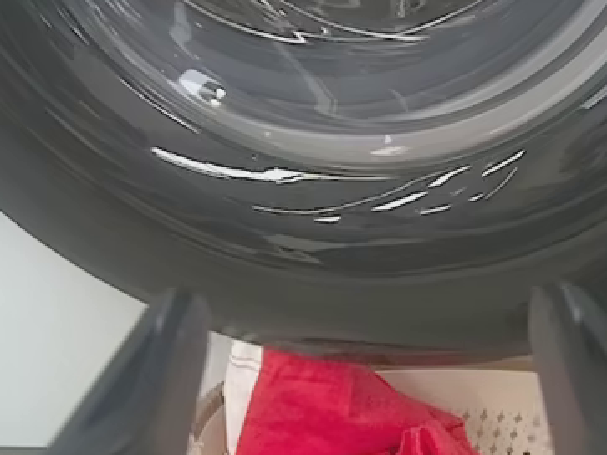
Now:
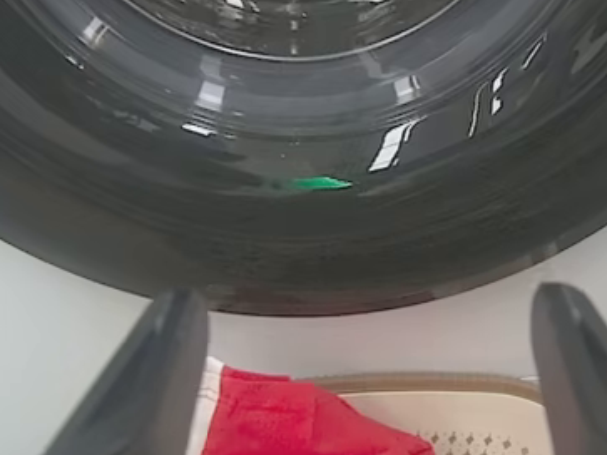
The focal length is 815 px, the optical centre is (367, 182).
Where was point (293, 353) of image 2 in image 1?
hidden
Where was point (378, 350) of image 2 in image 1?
hidden
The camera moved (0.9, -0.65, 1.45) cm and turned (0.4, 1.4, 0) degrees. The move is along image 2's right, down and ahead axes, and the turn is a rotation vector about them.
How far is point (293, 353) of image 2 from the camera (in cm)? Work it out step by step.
Match in image 1: hidden, so can't triangulate
Depth by eye ~ 51.5 cm
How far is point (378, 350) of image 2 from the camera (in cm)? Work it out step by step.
Match in image 1: hidden, so can't triangulate
Depth by eye ~ 51.9 cm
